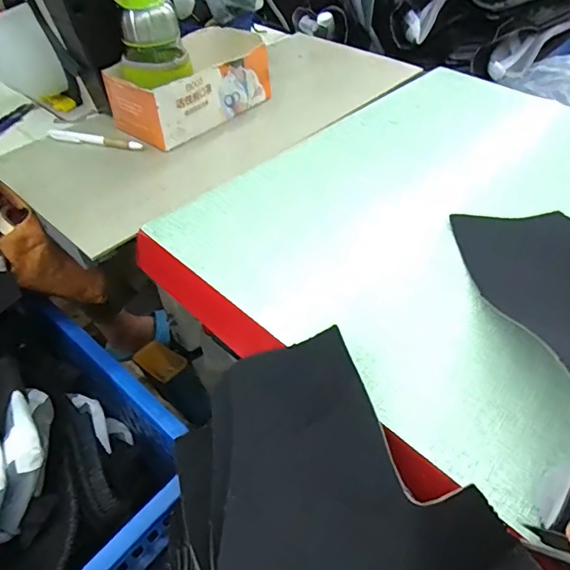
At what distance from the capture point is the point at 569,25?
97.2 cm

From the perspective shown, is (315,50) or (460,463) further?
(315,50)

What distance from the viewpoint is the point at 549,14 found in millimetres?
992

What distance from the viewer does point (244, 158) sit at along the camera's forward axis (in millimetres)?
589

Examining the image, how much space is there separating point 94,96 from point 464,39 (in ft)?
2.83

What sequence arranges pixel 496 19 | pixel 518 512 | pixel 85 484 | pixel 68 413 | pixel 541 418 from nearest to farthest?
pixel 518 512
pixel 541 418
pixel 85 484
pixel 68 413
pixel 496 19

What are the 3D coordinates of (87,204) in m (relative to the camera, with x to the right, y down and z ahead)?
(-0.199, -0.081, 0.476)

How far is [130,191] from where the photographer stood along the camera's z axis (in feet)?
1.60

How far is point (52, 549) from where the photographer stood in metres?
0.42

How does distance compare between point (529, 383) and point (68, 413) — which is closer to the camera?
point (529, 383)

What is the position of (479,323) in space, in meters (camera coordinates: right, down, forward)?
(0.150, 0.030, 0.361)

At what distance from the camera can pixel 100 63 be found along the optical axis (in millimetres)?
580

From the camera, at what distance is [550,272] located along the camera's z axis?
1.317ft

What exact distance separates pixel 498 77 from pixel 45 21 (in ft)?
2.80

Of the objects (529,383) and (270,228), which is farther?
(270,228)

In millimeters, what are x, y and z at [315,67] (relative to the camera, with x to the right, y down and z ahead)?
(46, -334, 721)

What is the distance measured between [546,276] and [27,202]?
520mm

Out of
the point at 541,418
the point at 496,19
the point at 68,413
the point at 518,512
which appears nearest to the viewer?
the point at 518,512

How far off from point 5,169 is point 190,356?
0.43 metres

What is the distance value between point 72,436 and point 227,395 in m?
0.23

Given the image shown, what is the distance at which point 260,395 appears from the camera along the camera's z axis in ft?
1.15

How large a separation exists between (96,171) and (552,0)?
3.332ft

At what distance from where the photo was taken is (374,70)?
0.73 m
